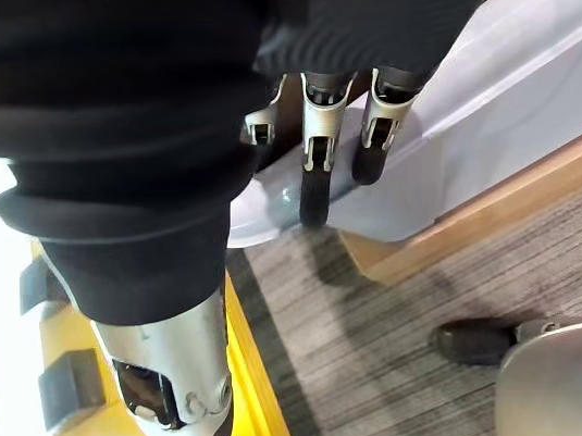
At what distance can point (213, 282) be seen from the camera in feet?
0.230

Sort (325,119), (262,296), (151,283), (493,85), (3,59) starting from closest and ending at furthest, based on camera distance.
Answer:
(3,59), (151,283), (325,119), (493,85), (262,296)

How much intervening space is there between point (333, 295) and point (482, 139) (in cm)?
46.3

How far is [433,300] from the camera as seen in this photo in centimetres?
55.8

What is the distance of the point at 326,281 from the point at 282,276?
99 mm

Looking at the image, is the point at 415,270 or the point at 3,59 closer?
the point at 3,59

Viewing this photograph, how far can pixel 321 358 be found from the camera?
611 mm

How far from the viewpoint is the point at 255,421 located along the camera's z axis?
425mm

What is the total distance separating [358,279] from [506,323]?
23.3cm

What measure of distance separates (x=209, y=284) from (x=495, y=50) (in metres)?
0.157

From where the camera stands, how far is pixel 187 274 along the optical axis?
2.50 inches

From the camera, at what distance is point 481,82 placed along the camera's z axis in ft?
0.516

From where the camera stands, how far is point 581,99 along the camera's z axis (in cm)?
23.1

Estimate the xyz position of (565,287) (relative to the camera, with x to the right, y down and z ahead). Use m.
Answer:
(0.396, 0.102, 0.493)

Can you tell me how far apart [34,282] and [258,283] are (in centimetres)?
44.1

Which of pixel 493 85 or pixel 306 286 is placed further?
pixel 306 286

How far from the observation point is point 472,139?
0.207 meters

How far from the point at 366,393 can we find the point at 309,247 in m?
0.286

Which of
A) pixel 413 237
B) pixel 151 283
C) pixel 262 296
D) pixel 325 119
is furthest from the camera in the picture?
pixel 262 296

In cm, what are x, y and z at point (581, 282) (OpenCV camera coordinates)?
(41.5, 9.3, 48.7)

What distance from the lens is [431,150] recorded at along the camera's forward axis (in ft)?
0.635

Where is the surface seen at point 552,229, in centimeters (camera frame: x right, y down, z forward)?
(39.3, 1.9, 51.8)
